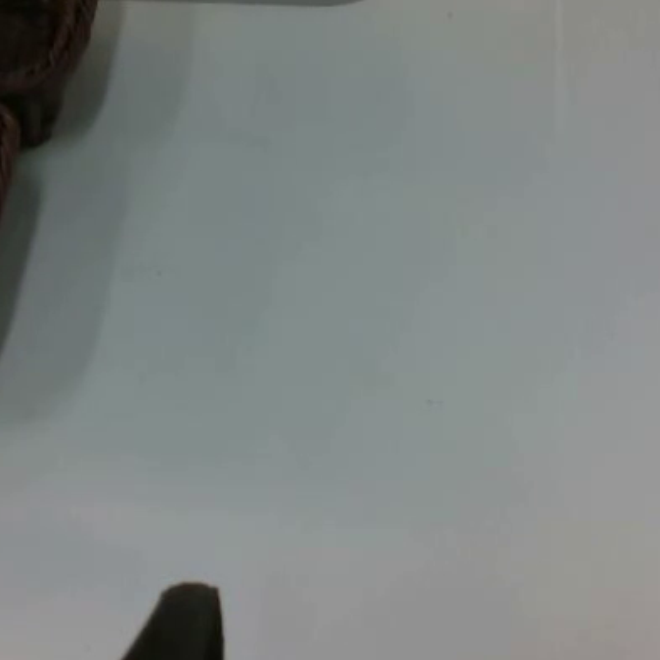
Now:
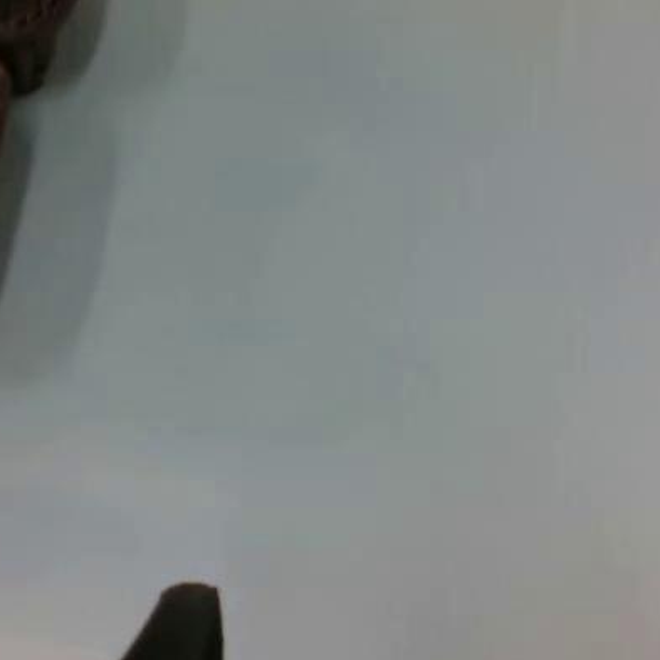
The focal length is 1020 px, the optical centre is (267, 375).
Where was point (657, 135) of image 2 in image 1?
[654, 177]
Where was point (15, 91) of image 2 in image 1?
[24, 140]
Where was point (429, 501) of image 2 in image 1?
[436, 532]
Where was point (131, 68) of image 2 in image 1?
[137, 120]
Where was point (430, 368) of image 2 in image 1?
[435, 402]
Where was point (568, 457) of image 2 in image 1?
[575, 488]
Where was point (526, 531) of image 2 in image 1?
[535, 561]
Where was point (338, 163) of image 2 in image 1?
[340, 207]
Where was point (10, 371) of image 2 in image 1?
[16, 409]
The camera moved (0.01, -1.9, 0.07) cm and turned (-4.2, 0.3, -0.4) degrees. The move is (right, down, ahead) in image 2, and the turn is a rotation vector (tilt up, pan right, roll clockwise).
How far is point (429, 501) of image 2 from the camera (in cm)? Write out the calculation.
Match in image 1: (436, 532)
Lens distortion: small
With the camera's turn undone = (436, 532) rotated by (4.2, -0.3, 0.4) degrees = (428, 457)
Parallax in y = 457 - 501 = -44 px
Pixels from centre = 457 - 375 = 82 px
Depth = (focal length × move down - pixels from centre × move ahead) / parallax = (1020 × (-1.9) - 82 × 0.07) / (-44) = (-1938 - 5.74) / (-44) = -1943.74 / (-44) = 44.2 cm
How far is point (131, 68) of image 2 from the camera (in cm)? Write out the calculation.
Match in image 1: (137, 120)
Lens distortion: small
With the camera's turn undone = (137, 120) rotated by (4.2, -0.3, 0.4) degrees = (131, 38)
Parallax in y = 38 - 68 = -30 px
Pixels from centre = 38 - 375 = -337 px
Depth = (focal length × move down - pixels from centre × move ahead) / parallax = (1020 × (-1.9) - (-337) × 0.07) / (-30) = (-1938 - (-23.59)) / (-30) = -1914.41 / (-30) = 63.8 cm
